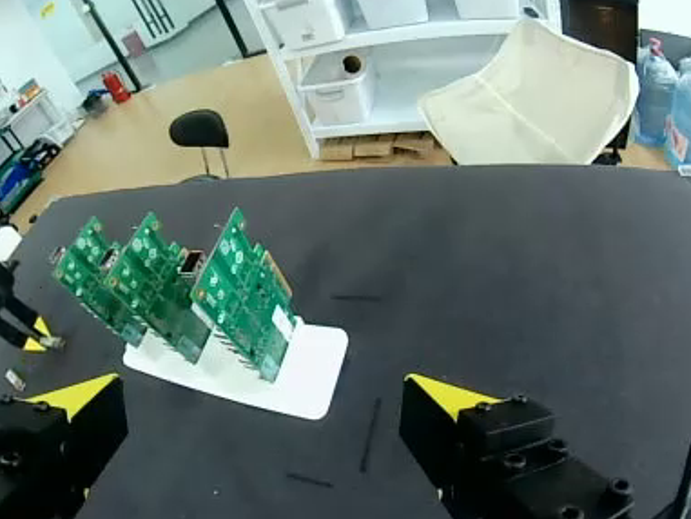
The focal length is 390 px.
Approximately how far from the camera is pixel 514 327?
0.280 m

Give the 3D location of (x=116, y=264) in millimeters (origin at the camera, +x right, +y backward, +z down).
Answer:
(-146, -215, 4)

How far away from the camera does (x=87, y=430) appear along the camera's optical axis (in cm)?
7.0

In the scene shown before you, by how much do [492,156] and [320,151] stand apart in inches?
37.10

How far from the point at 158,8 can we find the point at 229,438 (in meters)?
4.018

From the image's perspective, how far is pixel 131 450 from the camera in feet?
0.902

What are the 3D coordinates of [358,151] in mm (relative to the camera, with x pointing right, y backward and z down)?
(66, -1693, -487)

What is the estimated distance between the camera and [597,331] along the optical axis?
0.255 metres

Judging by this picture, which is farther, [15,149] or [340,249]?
[15,149]

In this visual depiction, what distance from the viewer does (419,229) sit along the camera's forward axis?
37.0 cm

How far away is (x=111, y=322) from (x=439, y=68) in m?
1.854

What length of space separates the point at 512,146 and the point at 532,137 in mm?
75

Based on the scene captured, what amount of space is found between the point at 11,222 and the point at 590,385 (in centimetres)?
387.9

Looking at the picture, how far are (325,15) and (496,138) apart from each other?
73.1 cm

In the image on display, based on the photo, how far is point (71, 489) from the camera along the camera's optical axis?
0.057 m

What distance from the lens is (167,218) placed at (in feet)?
1.615

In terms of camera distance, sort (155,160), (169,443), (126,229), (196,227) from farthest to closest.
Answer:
(155,160), (126,229), (196,227), (169,443)

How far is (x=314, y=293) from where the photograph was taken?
13.79 inches

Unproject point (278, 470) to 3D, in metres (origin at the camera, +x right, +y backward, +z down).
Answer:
(-0.043, -0.248, 0.156)

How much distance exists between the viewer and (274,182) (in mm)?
479

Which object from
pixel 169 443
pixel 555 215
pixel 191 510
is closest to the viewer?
pixel 191 510

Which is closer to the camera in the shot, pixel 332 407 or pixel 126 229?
pixel 332 407
